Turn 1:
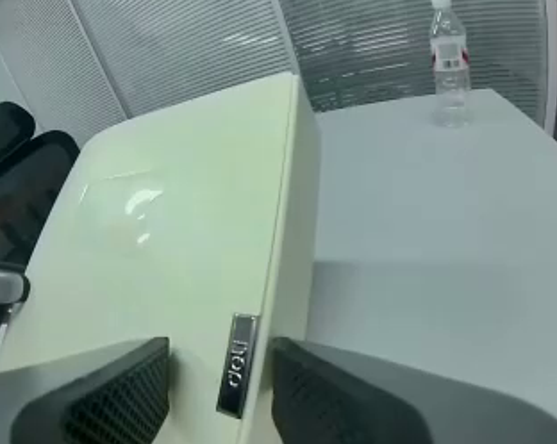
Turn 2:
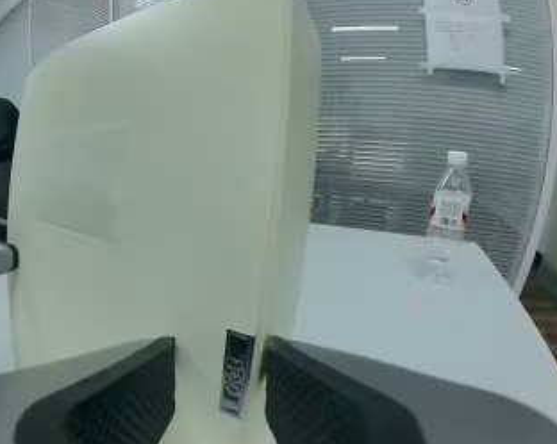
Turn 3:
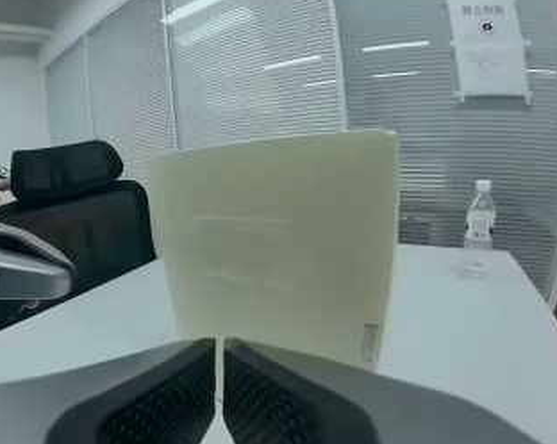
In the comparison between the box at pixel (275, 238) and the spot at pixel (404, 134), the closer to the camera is the box at pixel (275, 238).
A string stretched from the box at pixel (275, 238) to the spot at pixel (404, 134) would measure 46.9 in.
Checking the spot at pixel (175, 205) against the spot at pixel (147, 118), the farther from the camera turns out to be the spot at pixel (147, 118).
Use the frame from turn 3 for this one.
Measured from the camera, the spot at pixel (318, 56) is 47.8 in away.
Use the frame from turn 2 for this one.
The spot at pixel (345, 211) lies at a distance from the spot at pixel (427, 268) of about 29.6 in.
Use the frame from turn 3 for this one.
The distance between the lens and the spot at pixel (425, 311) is 19.5 in.
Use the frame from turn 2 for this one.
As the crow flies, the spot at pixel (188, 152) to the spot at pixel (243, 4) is 2.7 in.
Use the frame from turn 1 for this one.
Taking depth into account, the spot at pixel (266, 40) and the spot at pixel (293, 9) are 6.7 in apart.
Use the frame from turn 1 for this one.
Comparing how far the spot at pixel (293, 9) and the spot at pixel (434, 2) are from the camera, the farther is the spot at pixel (293, 9).
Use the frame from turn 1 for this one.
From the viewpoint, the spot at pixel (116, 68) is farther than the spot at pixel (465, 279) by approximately 39.2 in.
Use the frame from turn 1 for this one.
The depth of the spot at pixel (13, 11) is 40.1 in.
